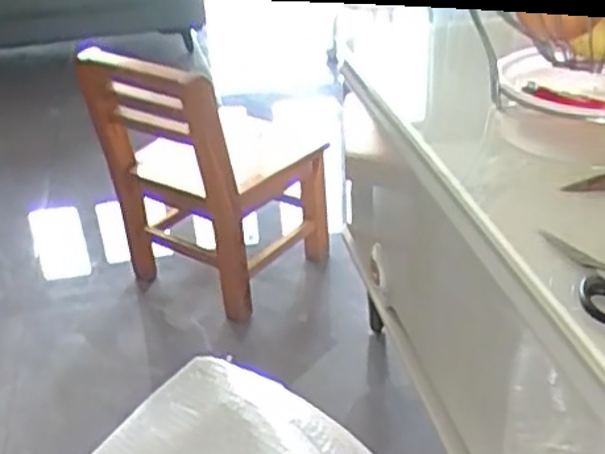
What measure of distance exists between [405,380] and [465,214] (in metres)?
0.575

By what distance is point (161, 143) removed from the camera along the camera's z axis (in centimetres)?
123.0

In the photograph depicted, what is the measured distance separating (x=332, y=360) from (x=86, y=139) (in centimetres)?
90.1

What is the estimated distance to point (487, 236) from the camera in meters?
0.601

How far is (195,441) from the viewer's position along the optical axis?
837 mm

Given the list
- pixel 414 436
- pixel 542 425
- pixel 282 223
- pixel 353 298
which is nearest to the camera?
pixel 542 425

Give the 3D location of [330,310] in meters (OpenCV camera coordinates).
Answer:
(0.050, 0.152, 1.419)

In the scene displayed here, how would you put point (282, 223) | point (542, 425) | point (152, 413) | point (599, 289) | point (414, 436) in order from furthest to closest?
point (282, 223), point (414, 436), point (152, 413), point (542, 425), point (599, 289)

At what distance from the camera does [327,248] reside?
1.380m

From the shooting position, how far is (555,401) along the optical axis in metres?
0.798

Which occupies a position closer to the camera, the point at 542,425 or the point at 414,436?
the point at 542,425

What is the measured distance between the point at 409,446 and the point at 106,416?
18.17 inches

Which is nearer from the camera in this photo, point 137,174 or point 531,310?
point 531,310

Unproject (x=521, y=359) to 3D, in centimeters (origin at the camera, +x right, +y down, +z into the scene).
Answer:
(24.4, 14.8, 86.5)

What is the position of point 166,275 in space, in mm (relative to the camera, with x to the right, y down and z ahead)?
(-237, 84, 1366)

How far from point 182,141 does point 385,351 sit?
448 mm

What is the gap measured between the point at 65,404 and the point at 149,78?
51.8 centimetres

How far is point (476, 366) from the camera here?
1198mm

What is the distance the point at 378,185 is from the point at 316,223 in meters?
0.131

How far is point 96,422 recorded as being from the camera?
1.168m

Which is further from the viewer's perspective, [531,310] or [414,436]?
[414,436]

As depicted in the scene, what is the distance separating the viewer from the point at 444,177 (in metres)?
0.683

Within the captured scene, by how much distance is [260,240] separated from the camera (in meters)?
1.541
